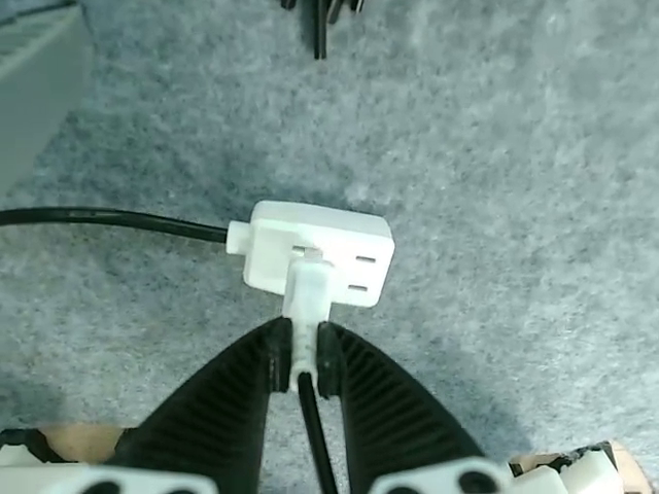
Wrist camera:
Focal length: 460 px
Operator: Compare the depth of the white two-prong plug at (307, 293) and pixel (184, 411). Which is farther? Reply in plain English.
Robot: The white two-prong plug at (307, 293) sits farther back.
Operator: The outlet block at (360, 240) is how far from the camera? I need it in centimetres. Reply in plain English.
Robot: The outlet block at (360, 240) sits about 15.0 cm away.
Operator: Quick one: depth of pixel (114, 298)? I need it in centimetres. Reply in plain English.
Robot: 18.1 cm, roughly.
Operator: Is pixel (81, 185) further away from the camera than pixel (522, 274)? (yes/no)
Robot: no
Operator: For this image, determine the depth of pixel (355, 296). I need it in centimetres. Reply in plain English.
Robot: 16.2 cm.
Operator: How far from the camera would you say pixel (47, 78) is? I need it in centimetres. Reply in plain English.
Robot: Close to 8.8 cm.
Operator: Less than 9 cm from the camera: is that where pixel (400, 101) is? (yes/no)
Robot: no
